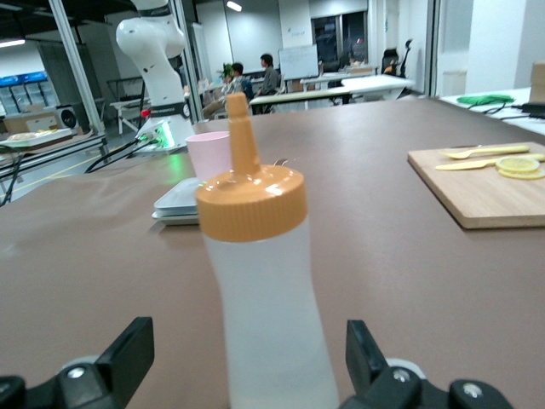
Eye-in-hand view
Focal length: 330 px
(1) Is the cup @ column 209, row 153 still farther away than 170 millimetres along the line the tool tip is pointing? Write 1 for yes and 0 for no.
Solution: 1
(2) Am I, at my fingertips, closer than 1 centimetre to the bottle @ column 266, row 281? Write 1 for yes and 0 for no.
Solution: 0
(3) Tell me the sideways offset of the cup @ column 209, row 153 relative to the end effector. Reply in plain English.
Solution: The lateral offset of the cup @ column 209, row 153 from the gripper fingertips is 8.6 centimetres to the left.
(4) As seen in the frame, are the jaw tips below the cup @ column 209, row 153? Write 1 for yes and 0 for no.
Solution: 1.
